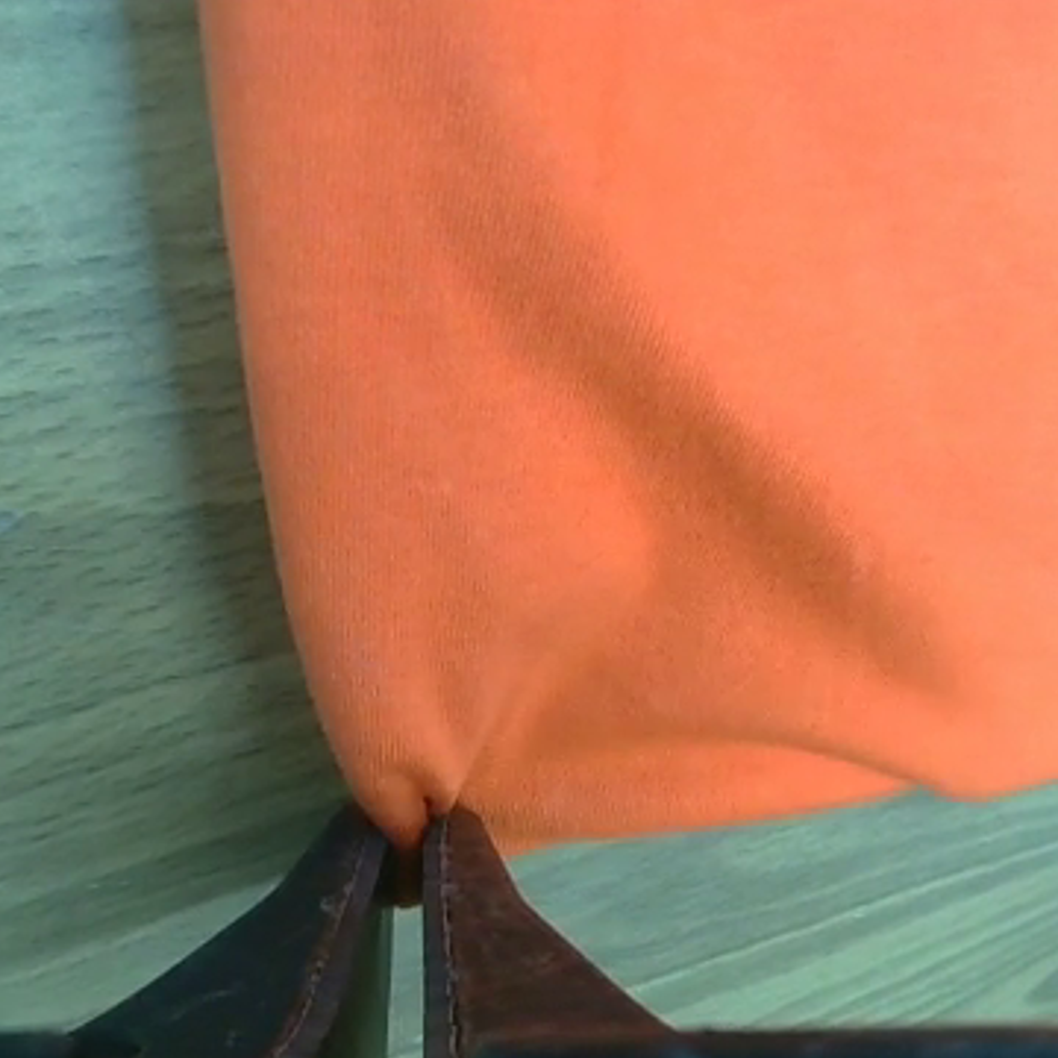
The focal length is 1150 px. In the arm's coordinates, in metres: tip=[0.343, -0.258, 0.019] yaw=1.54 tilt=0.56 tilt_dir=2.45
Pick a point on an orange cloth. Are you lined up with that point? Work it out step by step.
Orange cloth: pixel (821, 392)
Where the gripper would land: (410, 826)
Gap right in the image ≈ 0.049 m
Gap up in the image ≈ 0.054 m
Image right, in the arm's axes = (cos(yaw), sin(yaw)) = (cos(1.54), sin(1.54)) = (0.031, 1.000)
Image up, in the arm's axes = (-sin(yaw), cos(yaw)) = (-1.000, 0.031)
Move = gap right × image right + gap up × image up = 0.049 × (0.031, 1.000) + 0.054 × (-1.000, 0.031) = (-0.052, 0.051) m
Target = tip + move = (0.343, -0.258) + (-0.052, 0.051) = (0.291, -0.207) m
Distance to move = √((-0.052)² + 0.051²) = 0.073 m
Lined up (within 0.02 m)? 0.073 ≥ 0.02, so no
